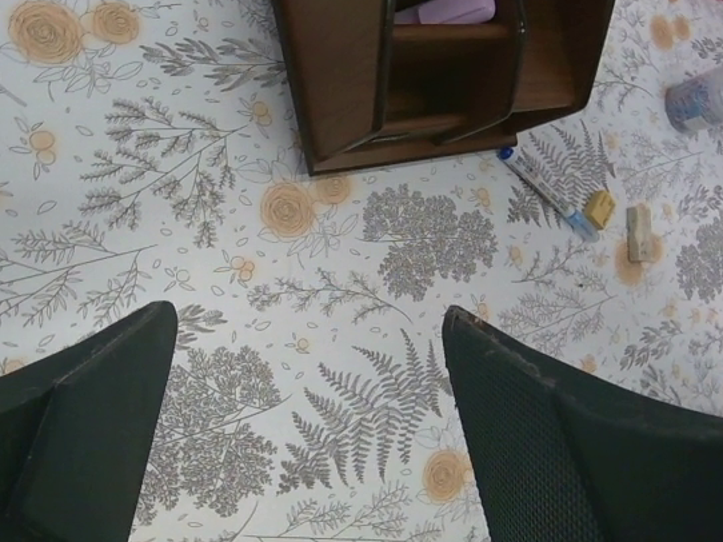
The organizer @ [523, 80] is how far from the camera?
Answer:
roughly 347 millimetres
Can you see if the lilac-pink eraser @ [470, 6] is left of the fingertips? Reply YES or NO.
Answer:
NO
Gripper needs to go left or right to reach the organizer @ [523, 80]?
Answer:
right
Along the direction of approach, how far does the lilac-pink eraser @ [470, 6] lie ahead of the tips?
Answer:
roughly 235 millimetres
